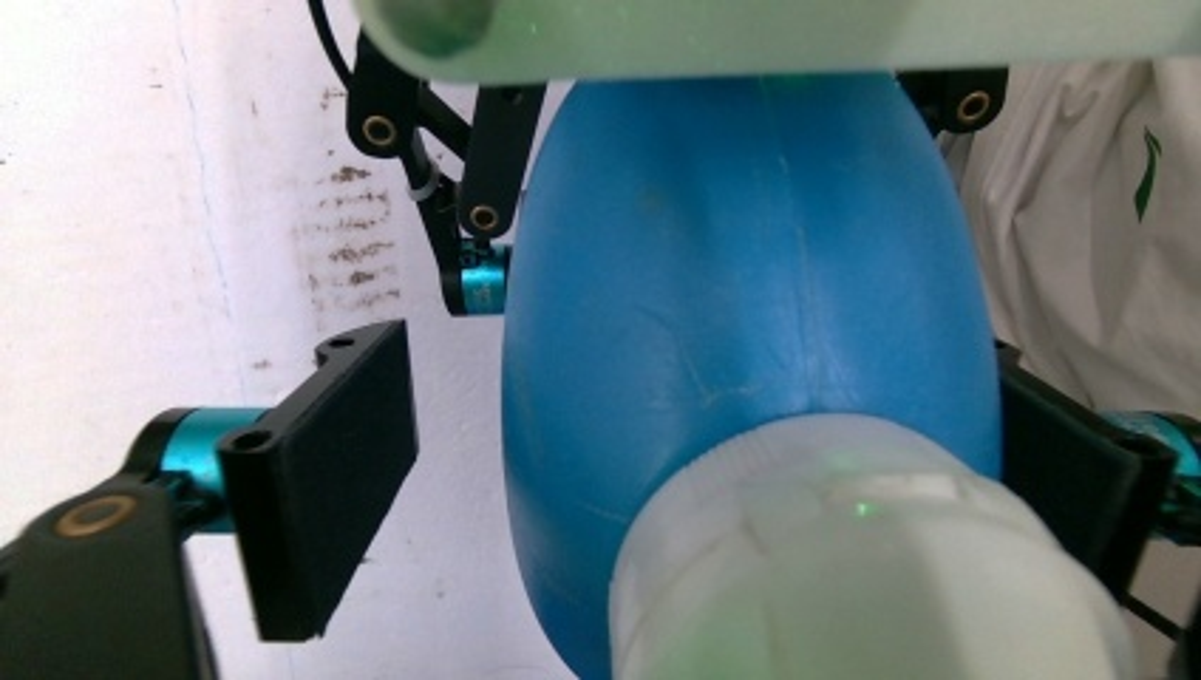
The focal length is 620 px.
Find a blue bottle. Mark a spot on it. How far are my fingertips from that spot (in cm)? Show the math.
Where the fingertips would meet: pixel (653, 380), depth: about 11.4 cm
Blue bottle: pixel (743, 279), depth: about 6.2 cm
Ahead = object depth - fingertip depth = 6.2 - 11.4 = -5.2 cm
Right of the fingertips: about 0.5 cm
Down from the fingertips: about -1.4 cm
Straight-line distance = sqrt(ahead^2 + right^2 + down^2) = sqrt((-5.2)^2 + 0.5^2 + (-1.4)^2) = 5.4 cm
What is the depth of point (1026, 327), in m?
0.408
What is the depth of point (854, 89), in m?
0.066
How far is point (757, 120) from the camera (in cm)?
6.3
